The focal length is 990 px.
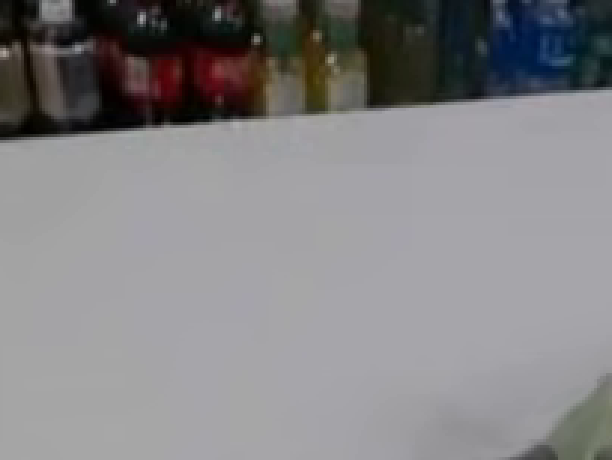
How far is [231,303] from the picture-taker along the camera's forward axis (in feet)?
0.91

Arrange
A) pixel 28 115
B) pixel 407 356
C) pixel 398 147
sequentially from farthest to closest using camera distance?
1. pixel 28 115
2. pixel 398 147
3. pixel 407 356

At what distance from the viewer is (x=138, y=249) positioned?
30.1cm

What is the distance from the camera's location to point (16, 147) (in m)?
0.35

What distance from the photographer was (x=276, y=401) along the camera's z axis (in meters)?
0.24

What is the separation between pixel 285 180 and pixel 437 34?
740 millimetres

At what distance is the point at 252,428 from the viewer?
239mm

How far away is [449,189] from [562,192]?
39 mm

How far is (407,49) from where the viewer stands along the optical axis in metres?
1.07

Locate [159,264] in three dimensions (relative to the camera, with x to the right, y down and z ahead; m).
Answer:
(-0.039, 0.010, 0.293)

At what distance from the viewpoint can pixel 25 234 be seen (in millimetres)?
306

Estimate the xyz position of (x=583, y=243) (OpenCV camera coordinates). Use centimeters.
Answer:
(8.7, 0.4, 30.0)

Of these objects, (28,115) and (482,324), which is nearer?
(482,324)

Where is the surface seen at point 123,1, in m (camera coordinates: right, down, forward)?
(-0.173, -0.226, 1.036)

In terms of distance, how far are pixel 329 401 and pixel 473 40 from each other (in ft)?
2.80

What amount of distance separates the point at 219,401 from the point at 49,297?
6.3 centimetres

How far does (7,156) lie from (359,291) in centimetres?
13.2

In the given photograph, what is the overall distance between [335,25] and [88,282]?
2.795ft

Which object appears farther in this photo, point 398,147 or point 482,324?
point 398,147

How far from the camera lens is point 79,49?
3.396ft

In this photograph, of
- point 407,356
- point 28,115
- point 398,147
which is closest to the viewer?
point 407,356

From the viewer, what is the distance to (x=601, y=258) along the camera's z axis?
29.4 centimetres
